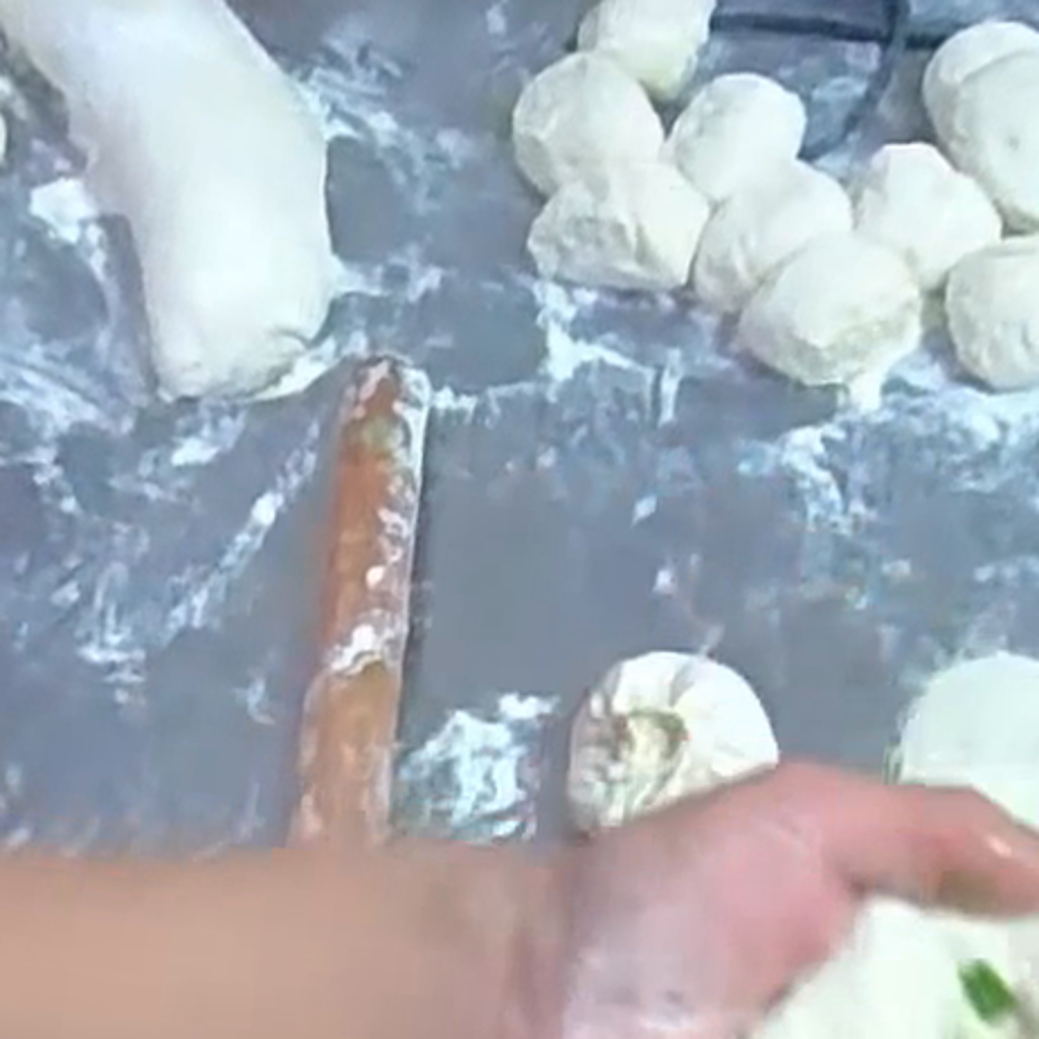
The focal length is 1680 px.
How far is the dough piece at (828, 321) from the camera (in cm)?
66.8
